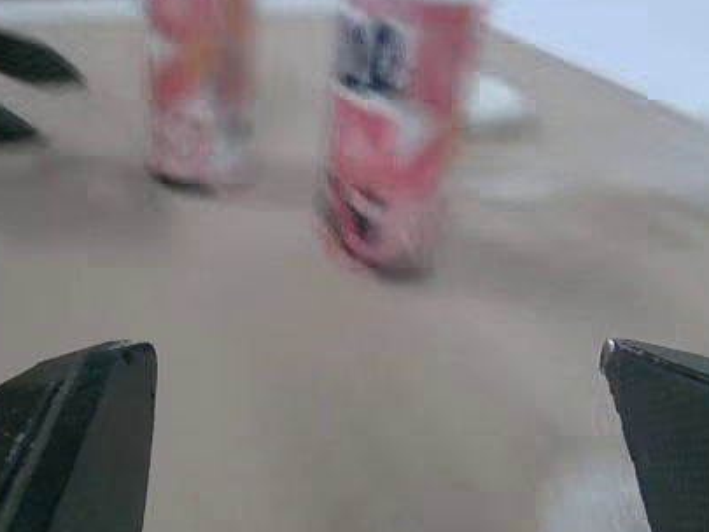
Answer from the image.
camera to point 42,490 distance pls
Report lengths in centimeters. Return JSON.
Answer: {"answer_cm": 5.9}
Looking at this photo, what's the depth of point 151,361, in centimeters? Return JSON.
Answer: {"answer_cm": 9.6}
Compared to point 116,354, how much farther from the lens is point 359,207, in centimeters? Return JSON.
Answer: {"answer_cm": 27.3}
camera to point 116,441 distance pls
Report lengths in centimeters. Return JSON.
Answer: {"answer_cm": 7.7}
For my depth test, please say which of point 179,172 and point 352,181 is the farther object. Return JSON.
Answer: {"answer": "point 179,172"}
Checking: how far is point 151,361 from point 179,172, in centimeters? Return JSON.
Answer: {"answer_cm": 34.1}
What's the length of the vector from point 352,181 to point 359,207, in centimeters? Return JSON.
Answer: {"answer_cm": 1.5}
